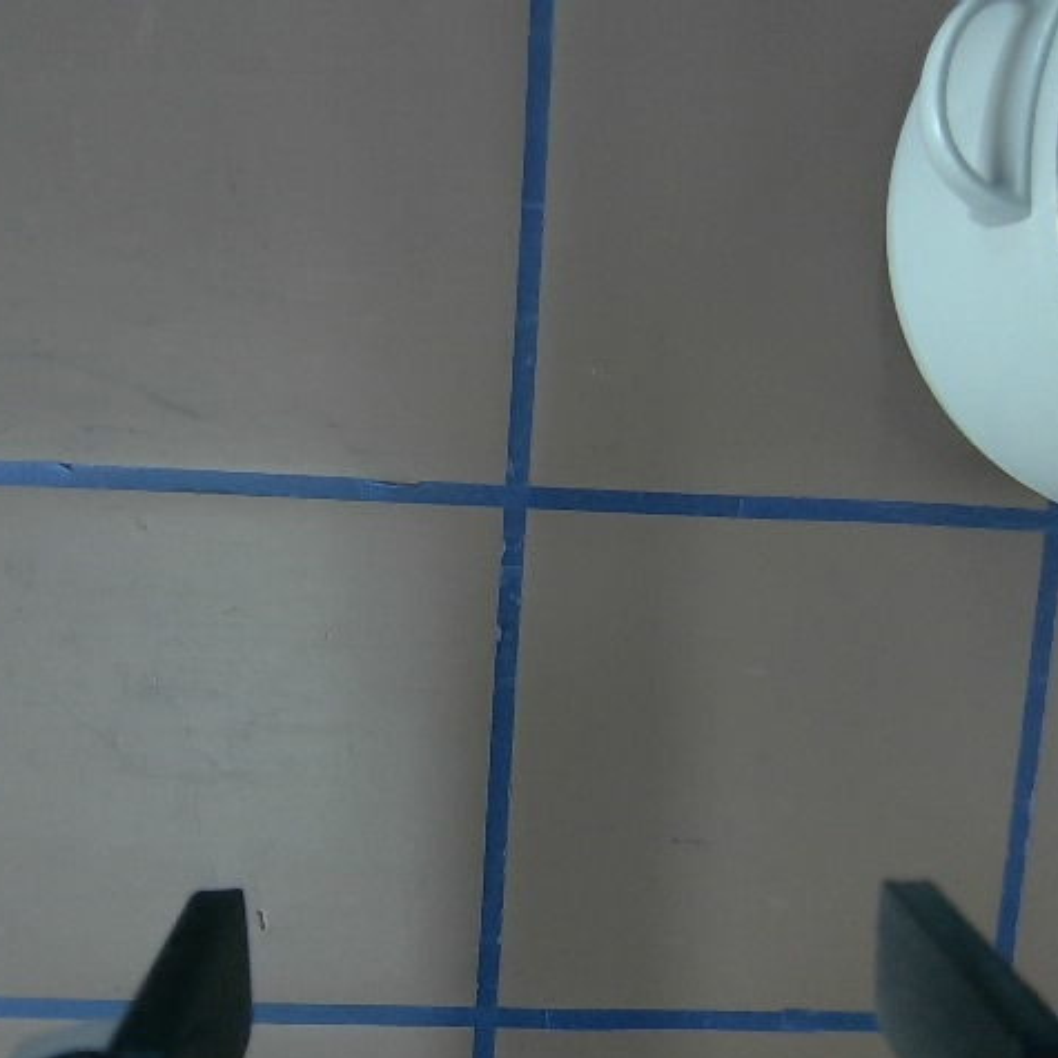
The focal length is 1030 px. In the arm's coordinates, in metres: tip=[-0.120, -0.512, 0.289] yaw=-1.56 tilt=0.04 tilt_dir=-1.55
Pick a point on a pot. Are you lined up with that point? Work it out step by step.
Pot: pixel (1039, 335)
Spot straight below the gripper: (476, 601)
Error right in the image ≈ 0.177 m
Error up in the image ≈ 0.102 m
Image right, in the arm's axes = (cos(yaw), sin(yaw)) = (cos(-1.56), sin(-1.56)) = (0.011, -1.000)
Image up, in the arm's axes = (-sin(yaw), cos(yaw)) = (1.000, 0.011)
Move = error right * image right + error up * image up = 0.177 * (0.011, -1.000) + 0.102 * (1.000, 0.011) = (0.104, -0.176) m
New position = tip + move = (-0.120, -0.512) + (0.104, -0.176) = (-0.016, -0.688) m
Length of the move = sqrt(0.104^2 + (-0.176)^2) = 0.204 m
Lined up (within 0.02 m)? 0.204 >= 0.02, so no
